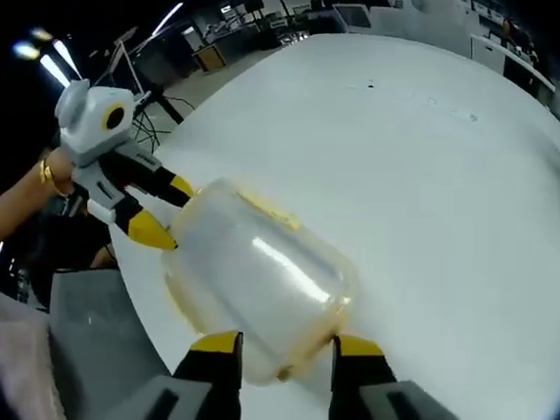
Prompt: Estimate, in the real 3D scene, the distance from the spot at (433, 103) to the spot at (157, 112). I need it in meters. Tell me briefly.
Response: Roughly 4.594 m in a straight line.

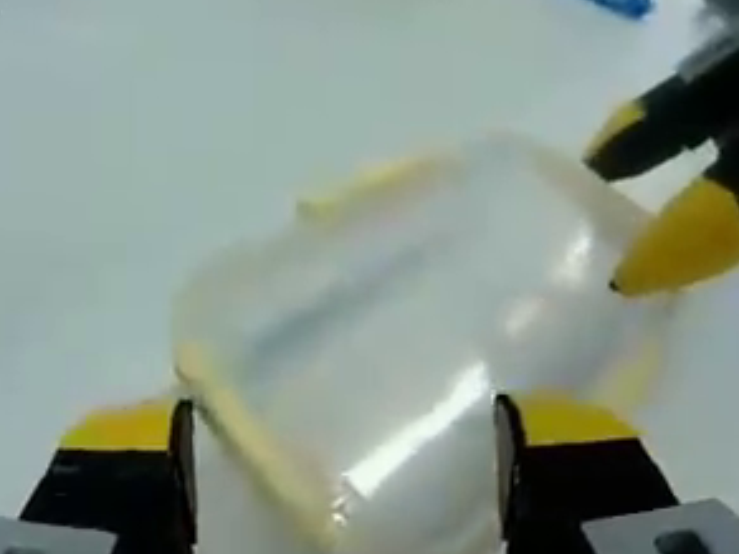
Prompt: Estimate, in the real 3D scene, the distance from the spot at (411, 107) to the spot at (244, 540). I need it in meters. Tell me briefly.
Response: Roughly 0.281 m in a straight line.

